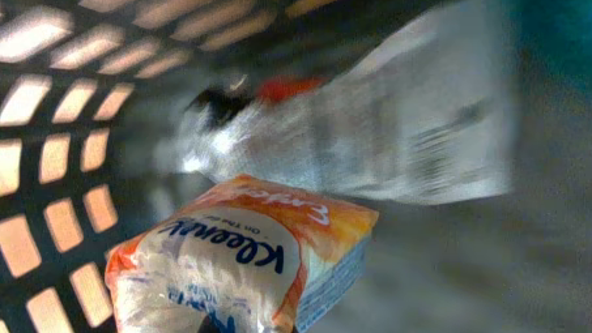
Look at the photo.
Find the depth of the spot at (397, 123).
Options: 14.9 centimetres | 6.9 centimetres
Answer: 14.9 centimetres
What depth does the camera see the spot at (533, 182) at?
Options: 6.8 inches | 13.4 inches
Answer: 6.8 inches
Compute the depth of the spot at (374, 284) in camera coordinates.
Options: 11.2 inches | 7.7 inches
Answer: 7.7 inches
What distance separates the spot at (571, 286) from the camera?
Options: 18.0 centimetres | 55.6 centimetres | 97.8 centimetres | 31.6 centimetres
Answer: 18.0 centimetres
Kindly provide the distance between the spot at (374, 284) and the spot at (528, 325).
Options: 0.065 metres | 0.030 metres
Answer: 0.065 metres
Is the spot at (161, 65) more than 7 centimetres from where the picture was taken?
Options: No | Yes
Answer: Yes
